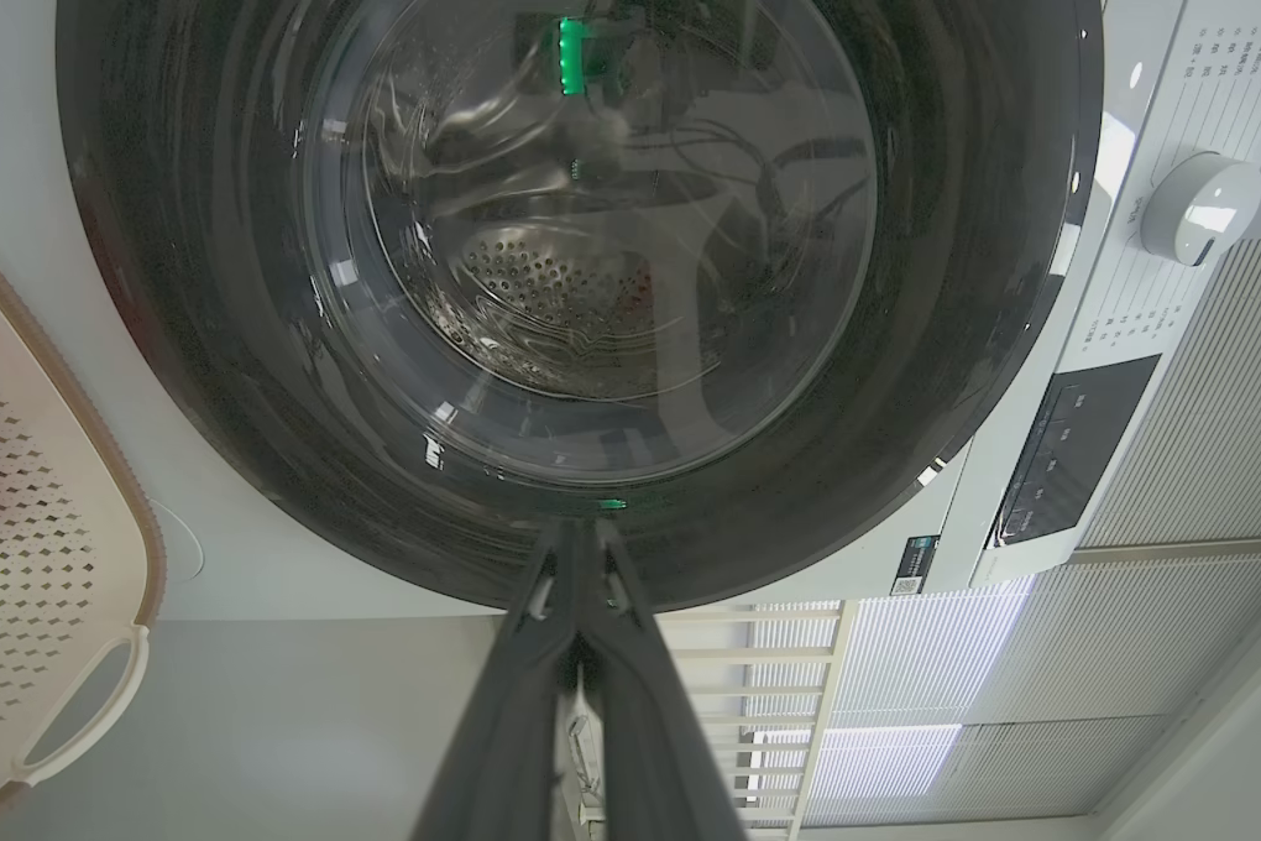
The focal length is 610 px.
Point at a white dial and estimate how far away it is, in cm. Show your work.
Pixel: (1204, 202)
Edge pixels: (1183, 262), (1219, 154)
Apparent size = sqrt((1219 - 1183)**2 + (262 - 154)**2) = 114 px
True size ~ 5.9 cm
Distance from the camera = focal length * true size / apparent size = 610 * 5.9 / 114 = 31.6 cm
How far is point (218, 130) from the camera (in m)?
0.310
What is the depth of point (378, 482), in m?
0.413
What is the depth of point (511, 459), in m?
0.427
